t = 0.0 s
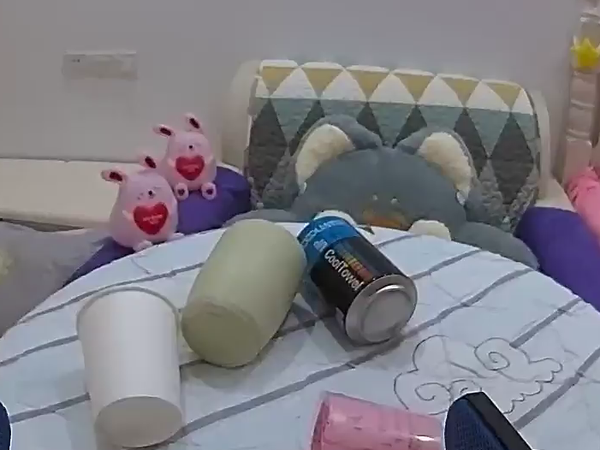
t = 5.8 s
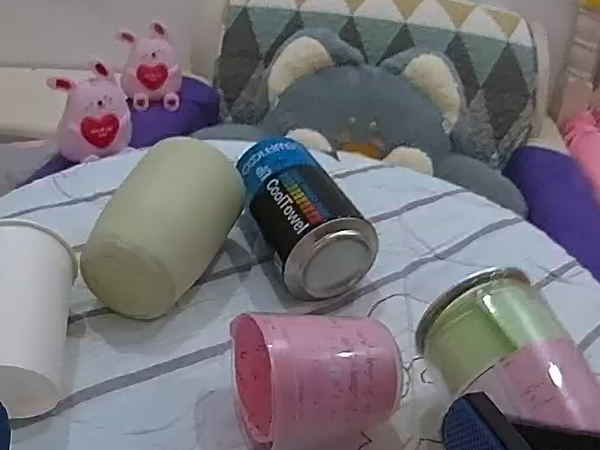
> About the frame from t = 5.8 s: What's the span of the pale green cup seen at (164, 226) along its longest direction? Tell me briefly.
Around 4.8 inches long.
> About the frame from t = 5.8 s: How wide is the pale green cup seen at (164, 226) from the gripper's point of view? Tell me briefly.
Approximately 2.8 inches.
